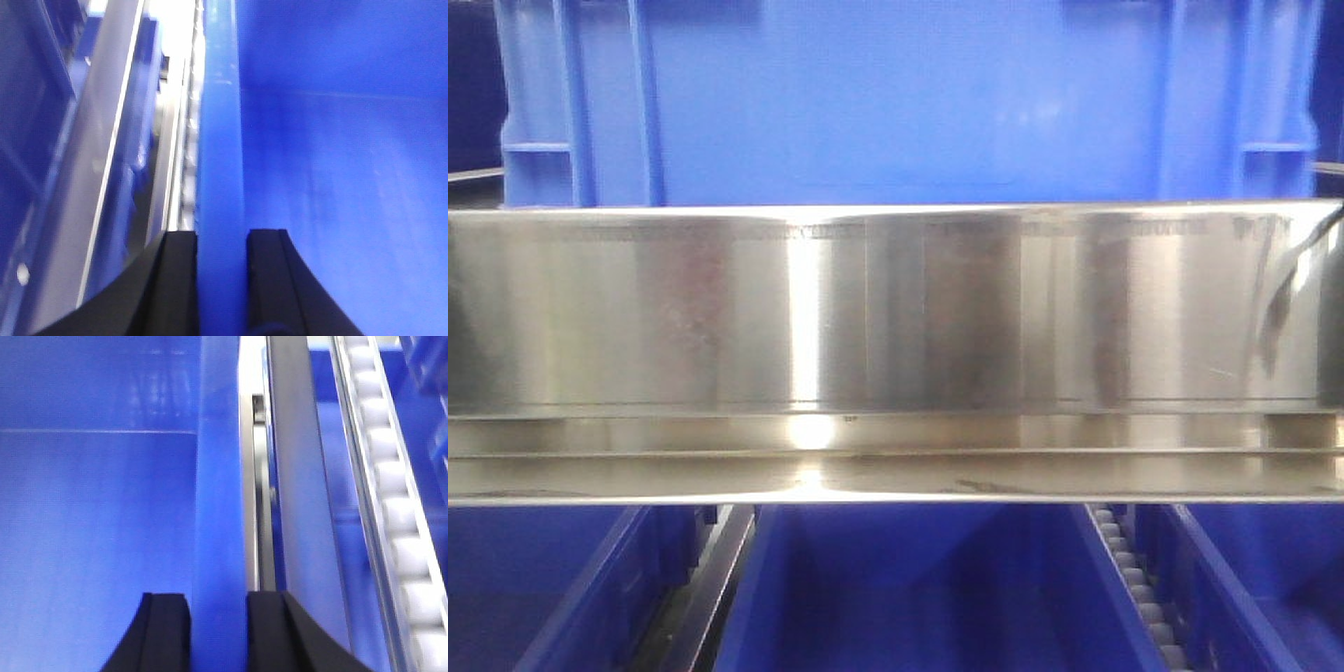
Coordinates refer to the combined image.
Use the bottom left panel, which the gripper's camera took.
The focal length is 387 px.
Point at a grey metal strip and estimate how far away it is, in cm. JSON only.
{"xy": [292, 494], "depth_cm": 29.2}
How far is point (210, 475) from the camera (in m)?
0.139
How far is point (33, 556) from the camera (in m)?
0.280
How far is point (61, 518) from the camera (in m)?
0.291
